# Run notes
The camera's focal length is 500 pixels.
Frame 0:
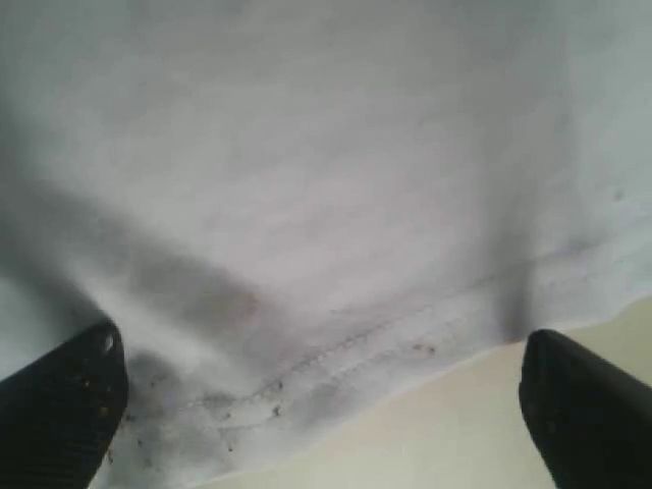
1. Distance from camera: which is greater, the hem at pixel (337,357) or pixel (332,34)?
hem at pixel (337,357)
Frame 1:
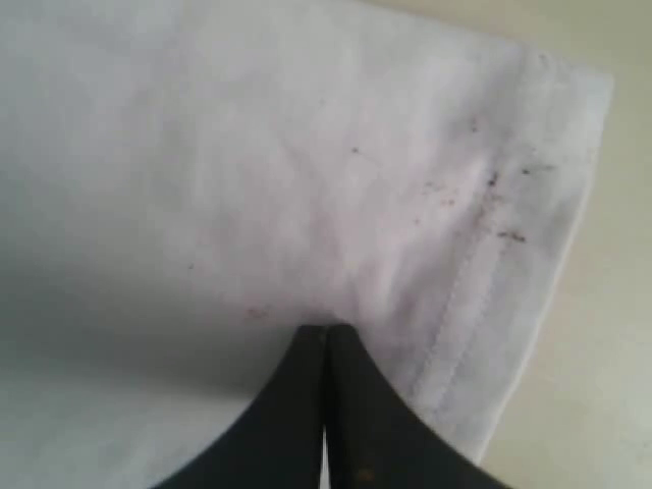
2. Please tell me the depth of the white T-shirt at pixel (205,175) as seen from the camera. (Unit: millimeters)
117
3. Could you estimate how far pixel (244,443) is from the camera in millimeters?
71
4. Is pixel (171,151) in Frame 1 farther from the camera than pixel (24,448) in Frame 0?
Yes
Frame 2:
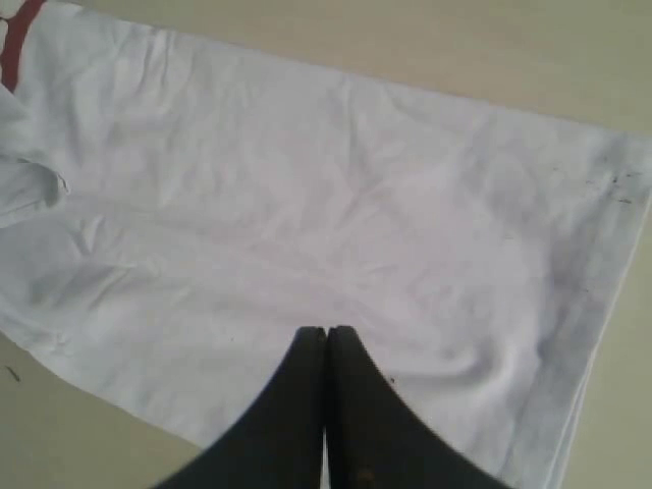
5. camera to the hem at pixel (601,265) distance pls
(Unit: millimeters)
280
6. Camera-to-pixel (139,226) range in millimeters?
322
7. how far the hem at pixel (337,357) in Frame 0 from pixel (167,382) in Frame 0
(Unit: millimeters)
44
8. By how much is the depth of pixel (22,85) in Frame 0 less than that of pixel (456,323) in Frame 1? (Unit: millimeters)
21
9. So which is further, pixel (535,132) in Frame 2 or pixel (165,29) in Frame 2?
pixel (165,29) in Frame 2
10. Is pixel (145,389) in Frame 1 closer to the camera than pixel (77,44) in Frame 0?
No
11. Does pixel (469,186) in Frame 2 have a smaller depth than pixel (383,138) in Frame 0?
No
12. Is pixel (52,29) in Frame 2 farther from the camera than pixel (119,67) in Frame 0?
Yes
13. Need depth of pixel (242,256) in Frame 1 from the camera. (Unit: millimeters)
119
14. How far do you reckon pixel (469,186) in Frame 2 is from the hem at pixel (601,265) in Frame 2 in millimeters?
83
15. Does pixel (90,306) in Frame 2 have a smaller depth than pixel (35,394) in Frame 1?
No
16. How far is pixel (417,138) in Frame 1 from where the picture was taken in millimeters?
120
